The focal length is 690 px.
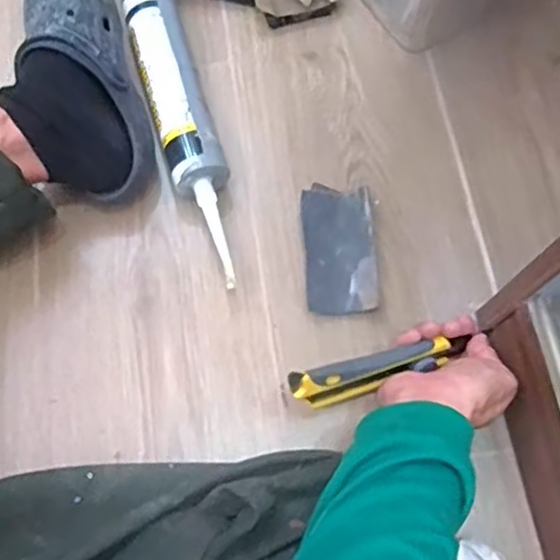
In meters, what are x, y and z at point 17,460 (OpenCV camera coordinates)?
(-0.215, 0.148, 0.553)

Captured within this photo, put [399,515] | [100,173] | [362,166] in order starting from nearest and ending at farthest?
[399,515]
[100,173]
[362,166]

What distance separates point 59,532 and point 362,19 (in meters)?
0.566

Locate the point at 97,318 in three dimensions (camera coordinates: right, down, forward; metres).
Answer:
(-0.163, 0.034, 0.600)

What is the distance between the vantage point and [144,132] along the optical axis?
610mm

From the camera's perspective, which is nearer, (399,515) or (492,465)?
(399,515)

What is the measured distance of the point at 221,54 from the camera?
69.6cm

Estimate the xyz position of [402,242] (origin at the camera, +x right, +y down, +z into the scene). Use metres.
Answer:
(0.111, -0.035, 0.640)

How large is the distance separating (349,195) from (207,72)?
0.198m

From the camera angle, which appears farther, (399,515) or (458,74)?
(458,74)

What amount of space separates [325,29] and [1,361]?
18.16 inches

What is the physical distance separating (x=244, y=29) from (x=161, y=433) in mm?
419

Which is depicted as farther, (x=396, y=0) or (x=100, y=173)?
(x=396, y=0)

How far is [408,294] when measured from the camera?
0.616 meters

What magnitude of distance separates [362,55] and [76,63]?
299mm

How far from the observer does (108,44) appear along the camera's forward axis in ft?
1.979

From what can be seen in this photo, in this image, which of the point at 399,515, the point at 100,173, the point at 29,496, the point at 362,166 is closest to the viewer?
the point at 399,515

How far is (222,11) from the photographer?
2.338 ft

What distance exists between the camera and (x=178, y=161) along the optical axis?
61.5 cm

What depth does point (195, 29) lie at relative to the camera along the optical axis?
70.6 centimetres

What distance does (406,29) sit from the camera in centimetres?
68.7

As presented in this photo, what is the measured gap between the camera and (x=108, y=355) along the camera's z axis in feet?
1.931

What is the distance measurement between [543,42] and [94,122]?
46.8 centimetres
